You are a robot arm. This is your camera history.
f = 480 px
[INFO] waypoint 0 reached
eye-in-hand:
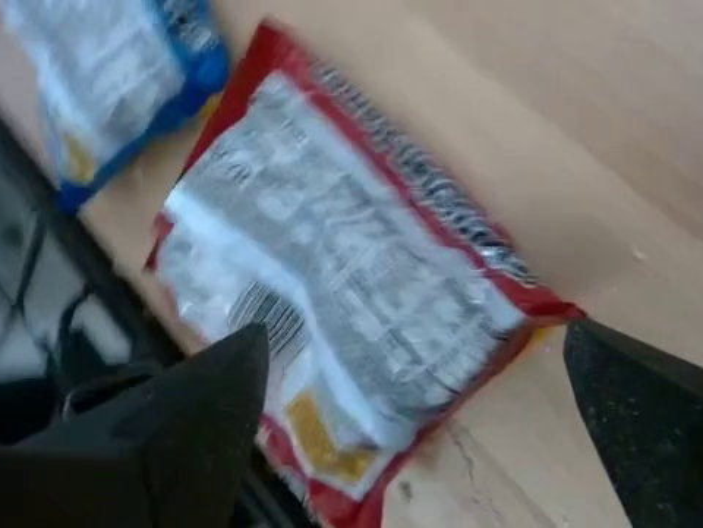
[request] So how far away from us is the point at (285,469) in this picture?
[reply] Around 20.8 centimeters.
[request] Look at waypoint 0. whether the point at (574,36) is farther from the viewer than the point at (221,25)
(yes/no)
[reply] No.
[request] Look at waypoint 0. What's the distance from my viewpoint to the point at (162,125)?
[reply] Around 21.3 centimeters.
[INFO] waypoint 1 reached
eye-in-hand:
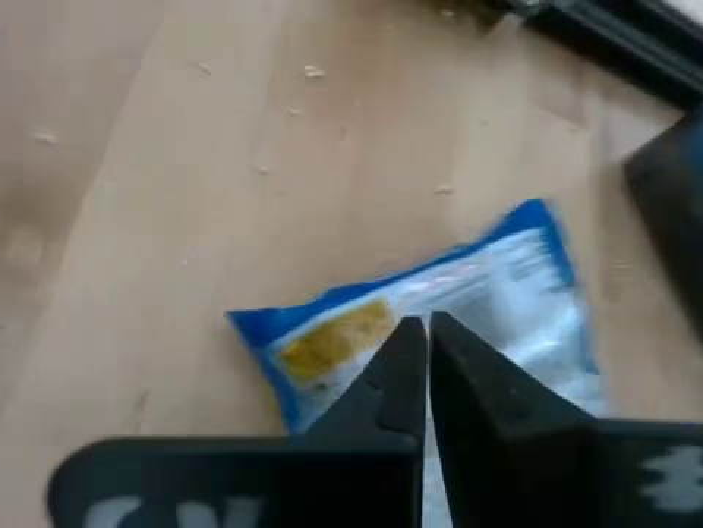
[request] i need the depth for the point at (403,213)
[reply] Around 20.2 centimeters.
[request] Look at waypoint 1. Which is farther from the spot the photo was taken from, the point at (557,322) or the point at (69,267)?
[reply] The point at (557,322).
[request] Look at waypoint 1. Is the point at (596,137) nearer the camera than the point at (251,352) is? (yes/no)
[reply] No.
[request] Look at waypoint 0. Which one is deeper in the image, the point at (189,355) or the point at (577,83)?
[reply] The point at (189,355).
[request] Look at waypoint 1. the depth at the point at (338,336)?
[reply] Around 16.1 centimeters.
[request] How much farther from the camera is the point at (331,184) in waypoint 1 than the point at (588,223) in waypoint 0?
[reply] 5.9 centimeters.
